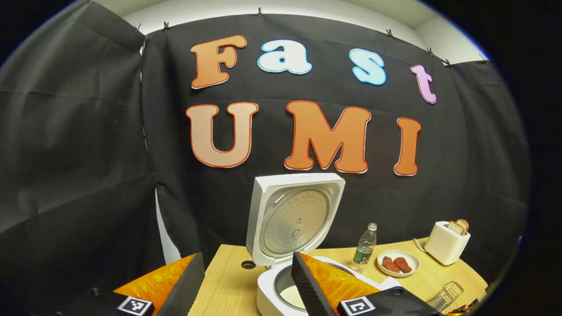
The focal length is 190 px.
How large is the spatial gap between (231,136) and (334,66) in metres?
0.611

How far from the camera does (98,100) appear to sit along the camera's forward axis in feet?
1.505

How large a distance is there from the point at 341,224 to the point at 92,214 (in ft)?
3.423

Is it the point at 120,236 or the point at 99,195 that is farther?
the point at 120,236

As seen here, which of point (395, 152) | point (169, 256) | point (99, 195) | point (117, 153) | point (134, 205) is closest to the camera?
point (99, 195)

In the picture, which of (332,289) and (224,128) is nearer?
(332,289)

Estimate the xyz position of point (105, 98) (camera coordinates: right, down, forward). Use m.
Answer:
(-0.707, -0.326, 0.501)

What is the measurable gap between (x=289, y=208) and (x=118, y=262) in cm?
75.6

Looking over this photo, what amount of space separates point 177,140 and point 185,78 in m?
0.371

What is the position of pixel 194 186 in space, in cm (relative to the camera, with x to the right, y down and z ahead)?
(-43.7, 15.9, 87.4)

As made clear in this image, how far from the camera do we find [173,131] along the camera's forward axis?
844mm

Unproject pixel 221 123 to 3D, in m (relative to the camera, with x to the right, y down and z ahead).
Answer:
(-0.257, -0.181, 0.796)

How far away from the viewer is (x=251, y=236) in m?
0.348

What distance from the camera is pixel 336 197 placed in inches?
17.45

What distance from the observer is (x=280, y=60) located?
30.20 inches

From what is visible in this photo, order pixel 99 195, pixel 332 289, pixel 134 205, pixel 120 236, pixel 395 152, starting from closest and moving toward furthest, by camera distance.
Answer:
pixel 332 289
pixel 99 195
pixel 120 236
pixel 134 205
pixel 395 152

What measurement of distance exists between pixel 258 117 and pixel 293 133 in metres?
0.162

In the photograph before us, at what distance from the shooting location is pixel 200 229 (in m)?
0.910

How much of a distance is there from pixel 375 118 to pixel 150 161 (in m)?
1.127

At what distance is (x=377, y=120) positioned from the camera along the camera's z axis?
2.562 feet

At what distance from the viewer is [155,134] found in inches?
31.77

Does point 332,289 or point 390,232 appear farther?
point 390,232

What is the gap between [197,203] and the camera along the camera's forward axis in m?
0.892
